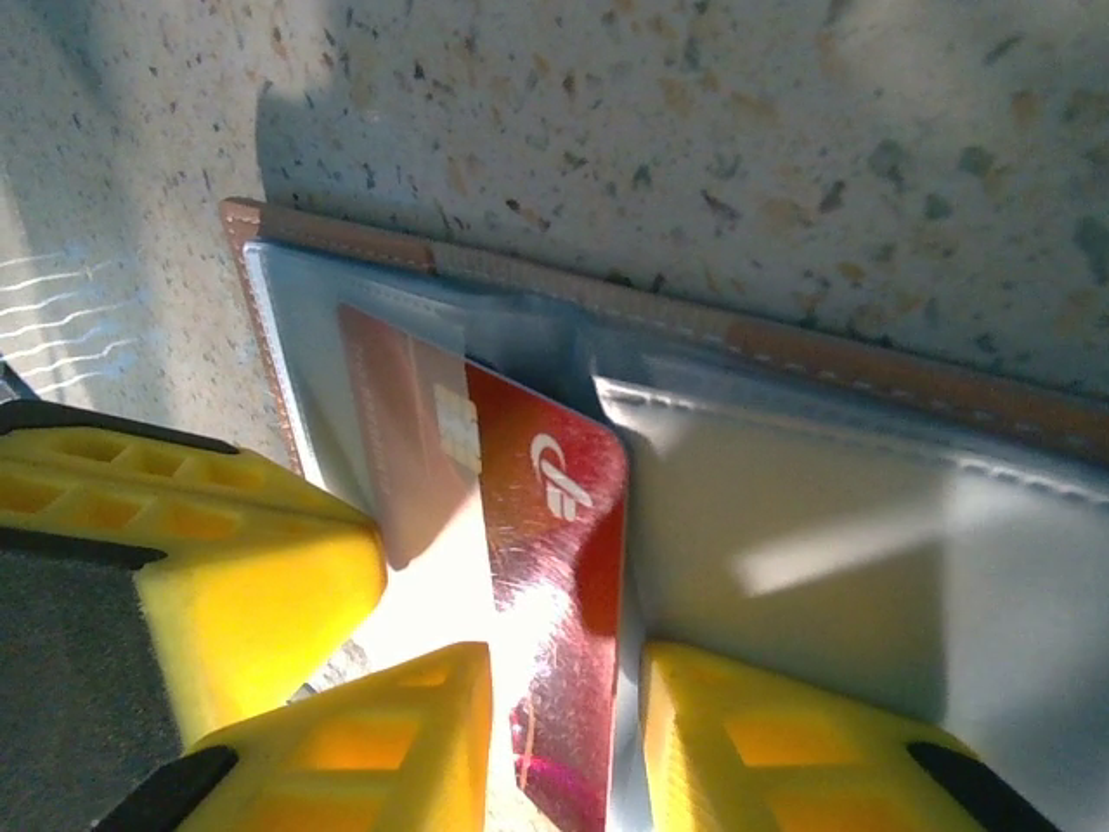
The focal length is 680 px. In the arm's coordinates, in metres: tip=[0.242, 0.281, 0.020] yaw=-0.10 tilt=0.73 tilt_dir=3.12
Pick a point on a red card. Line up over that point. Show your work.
Red card: at (539, 503)
Going straight down, the gripper lands at: (576, 666)
Error right in the picture ≈ -0.006 m
Error up in the picture ≈ 0.026 m
Picture right, in the arm's axes = (cos(yaw), sin(yaw)) = (cos(-0.10), sin(-0.10)) = (0.995, -0.100)
Picture up, in the arm's axes = (-sin(yaw), cos(yaw)) = (0.100, 0.995)
Move = error right × picture right + error up × picture up = -0.006 × (0.995, -0.100) + 0.026 × (0.100, 0.995) = (-0.003, 0.026) m
Target = tip + move = (0.242, 0.281) + (-0.003, 0.026) = (0.239, 0.307) m
Length of the move = √((-0.003)² + 0.026²) = 0.026 m
Lined up already (within 0.02 m)? 0.026 ≥ 0.02, so no
